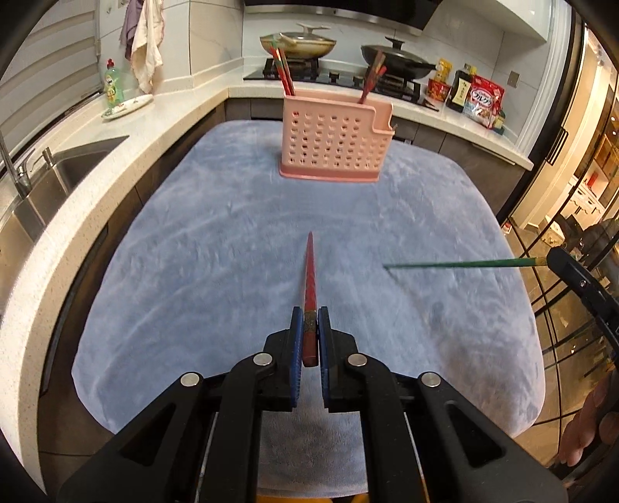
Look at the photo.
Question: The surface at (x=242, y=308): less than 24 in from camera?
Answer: yep

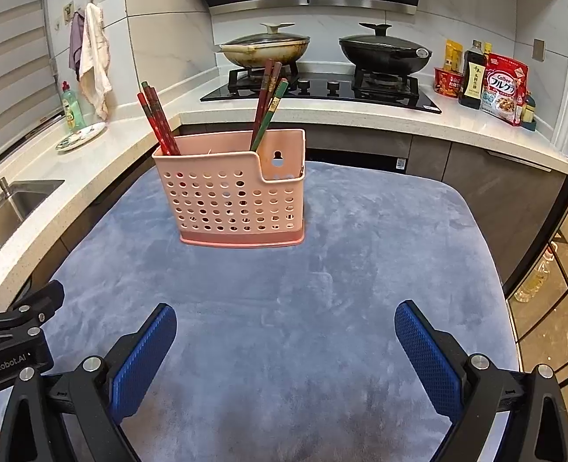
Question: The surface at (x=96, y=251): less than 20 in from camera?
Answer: yep

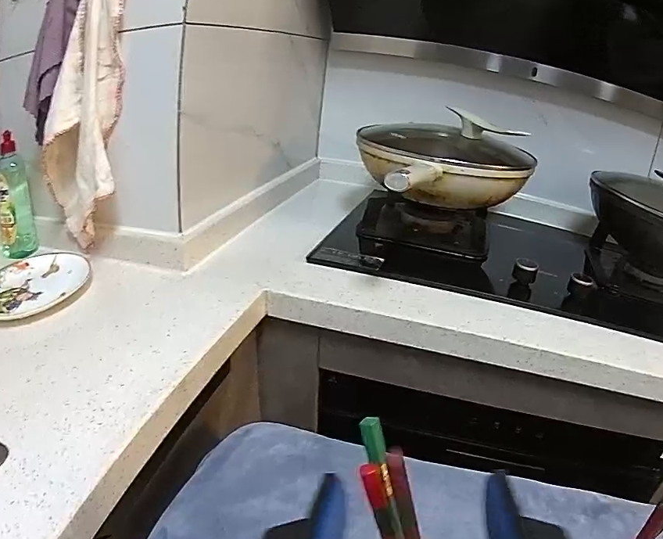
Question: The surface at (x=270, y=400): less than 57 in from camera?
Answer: yep

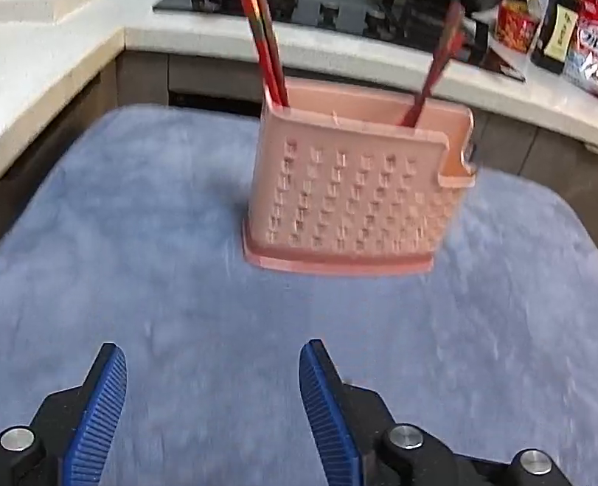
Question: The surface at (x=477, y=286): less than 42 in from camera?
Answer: yep

